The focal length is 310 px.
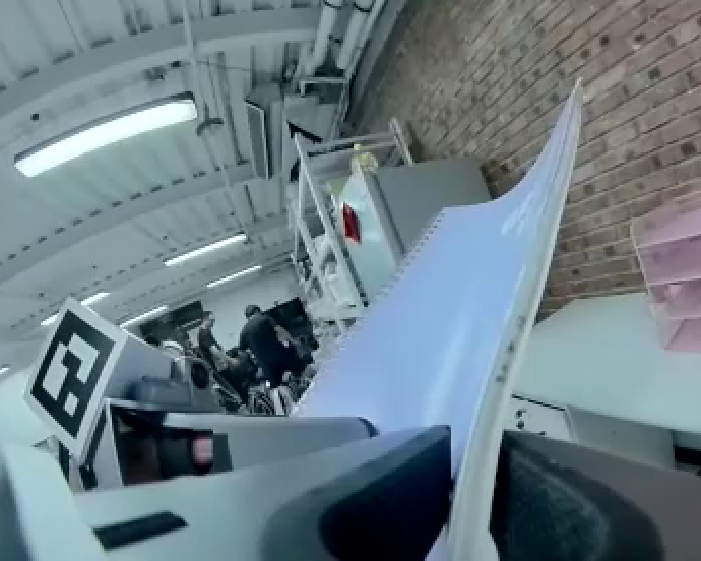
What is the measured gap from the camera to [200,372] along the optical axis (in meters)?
0.201

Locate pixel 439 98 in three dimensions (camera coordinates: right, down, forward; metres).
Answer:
(0.397, -0.935, 1.387)

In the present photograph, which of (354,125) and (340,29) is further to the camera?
(354,125)

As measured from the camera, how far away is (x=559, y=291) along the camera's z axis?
106.2cm

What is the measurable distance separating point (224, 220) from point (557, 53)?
437.6 cm

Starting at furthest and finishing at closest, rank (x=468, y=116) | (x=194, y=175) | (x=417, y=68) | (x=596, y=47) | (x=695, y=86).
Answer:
1. (x=194, y=175)
2. (x=417, y=68)
3. (x=468, y=116)
4. (x=596, y=47)
5. (x=695, y=86)

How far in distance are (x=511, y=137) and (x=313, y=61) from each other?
1369 millimetres

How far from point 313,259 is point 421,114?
1.331 meters

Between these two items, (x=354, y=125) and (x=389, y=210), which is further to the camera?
(x=354, y=125)

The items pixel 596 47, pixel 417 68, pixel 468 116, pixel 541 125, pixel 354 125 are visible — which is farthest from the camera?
pixel 354 125

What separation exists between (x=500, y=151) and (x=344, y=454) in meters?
1.352

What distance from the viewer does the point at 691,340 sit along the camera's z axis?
1.132 feet

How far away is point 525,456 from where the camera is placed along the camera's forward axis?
0.072 metres

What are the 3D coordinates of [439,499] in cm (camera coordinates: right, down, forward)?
(2.6, 7.7, 9.1)

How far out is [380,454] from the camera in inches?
3.34

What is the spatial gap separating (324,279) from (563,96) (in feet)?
6.286

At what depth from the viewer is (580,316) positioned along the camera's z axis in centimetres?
83.2

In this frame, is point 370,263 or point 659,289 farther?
point 370,263

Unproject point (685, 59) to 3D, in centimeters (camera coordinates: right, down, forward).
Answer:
(77.2, -59.4, 35.5)

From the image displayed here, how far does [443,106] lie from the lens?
137.7 centimetres

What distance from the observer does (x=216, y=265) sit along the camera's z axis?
15.265 feet

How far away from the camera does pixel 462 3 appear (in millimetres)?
1010

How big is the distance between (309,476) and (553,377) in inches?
29.32
